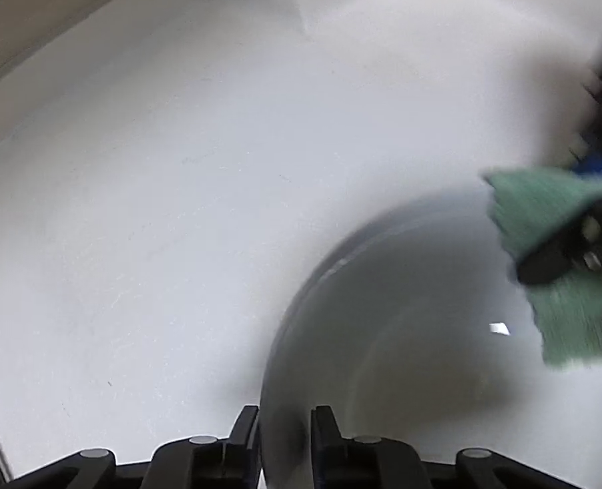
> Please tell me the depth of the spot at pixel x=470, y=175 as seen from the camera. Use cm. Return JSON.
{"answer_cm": 27.7}
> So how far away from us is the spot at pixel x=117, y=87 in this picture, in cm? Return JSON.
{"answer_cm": 40.5}
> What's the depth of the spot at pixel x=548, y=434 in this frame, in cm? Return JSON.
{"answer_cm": 18.8}
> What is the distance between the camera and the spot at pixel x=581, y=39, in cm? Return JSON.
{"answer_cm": 32.3}
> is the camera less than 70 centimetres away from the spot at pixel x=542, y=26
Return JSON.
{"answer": true}
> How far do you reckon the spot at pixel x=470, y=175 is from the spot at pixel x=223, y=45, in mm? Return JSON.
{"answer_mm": 239}
